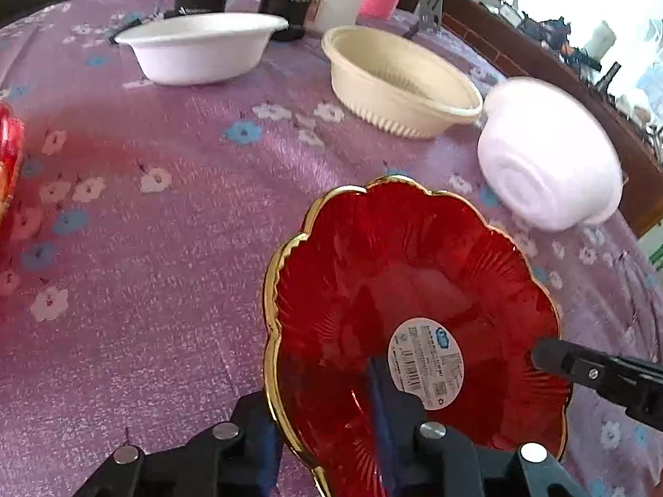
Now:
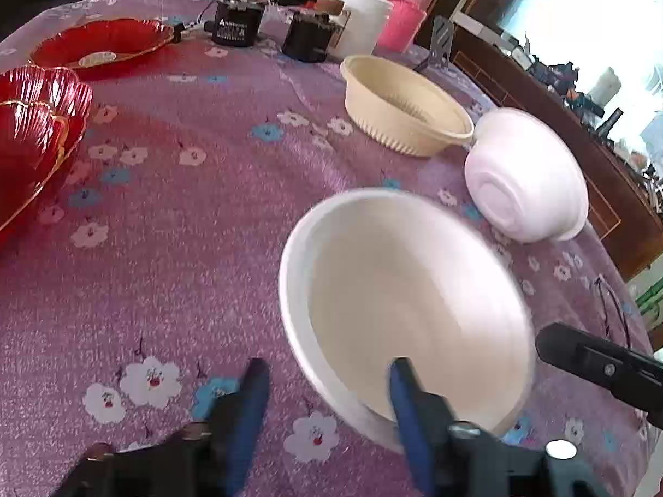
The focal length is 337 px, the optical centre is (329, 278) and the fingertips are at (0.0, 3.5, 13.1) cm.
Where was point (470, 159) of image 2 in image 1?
[484, 139]
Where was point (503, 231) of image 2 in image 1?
[527, 218]
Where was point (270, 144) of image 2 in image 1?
[248, 148]
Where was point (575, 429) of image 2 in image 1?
[612, 432]
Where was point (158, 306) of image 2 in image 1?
[138, 387]
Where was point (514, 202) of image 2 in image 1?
[540, 187]
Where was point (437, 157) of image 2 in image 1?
[443, 137]
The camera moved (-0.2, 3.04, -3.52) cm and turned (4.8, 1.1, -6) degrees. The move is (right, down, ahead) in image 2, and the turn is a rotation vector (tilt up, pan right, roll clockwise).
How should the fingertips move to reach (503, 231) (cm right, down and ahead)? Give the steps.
Match in image 1: (527, 218)
Lens distortion: significant, but it mostly cancels in the depth
Corrected for the turn = (527, 218) rotated by (-4.8, -1.1, 6) degrees = (520, 267)
Disparity in y = 267 - 231 = 36 px
Pixels from centre = 267 - 278 = -11 px
Depth = (focal length * move down - pixels from centre * move ahead) / disparity = (337 * 3.04 - (-11) * (-3.52)) / 36 = (1024.48 - 38.72) / 36 = 985.76 / 36 = 27.4 cm
Right of the camera ≈ 15.8 cm
Down from the camera ≈ -4.3 cm
From the fingertips = (right, down, depth) - fingertips = (15.8, -4.3, 27.4) - (0.0, 3.5, 13.1) = (15.8, -7.8, 14.3) cm
Is that point where the fingertips would close? no
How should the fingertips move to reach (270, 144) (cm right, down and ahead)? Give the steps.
Match in image 1: (248, 148)
Lens distortion: small
Corrected for the turn = (248, 148) rotated by (-4.8, -1.1, 6) degrees = (256, 171)
Disparity in y = 171 - 144 = 27 px
Pixels from centre = 171 - 278 = -107 px
Depth = (focal length * move down - pixels from centre * move ahead) / disparity = (337 * 3.04 - (-107) * (-3.52)) / 27 = (1024.48 - 376.64) / 27 = 647.84 / 27 = 24.0 cm
Right of the camera ≈ -4.5 cm
Down from the camera ≈ -10.3 cm
From the fingertips = (right, down, depth) - fingertips = (-4.5, -10.3, 24.0) - (0.0, 3.5, 13.1) = (-4.5, -13.8, 10.9) cm
Is that point where the fingertips would close? no
